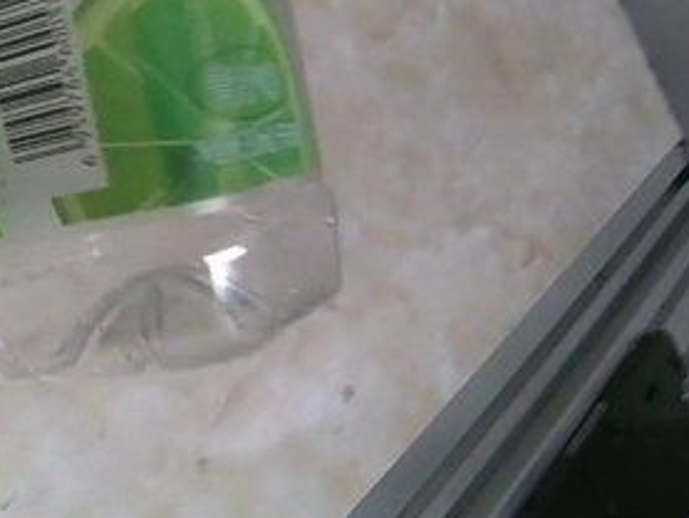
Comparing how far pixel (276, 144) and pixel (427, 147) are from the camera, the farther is pixel (427, 147).
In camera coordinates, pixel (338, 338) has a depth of 36 cm.
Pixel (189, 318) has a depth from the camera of 14 cm.
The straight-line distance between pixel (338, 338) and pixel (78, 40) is 23 cm.
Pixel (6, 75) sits 14 cm from the camera.
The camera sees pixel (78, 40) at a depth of 13 cm.
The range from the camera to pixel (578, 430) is 46 cm.
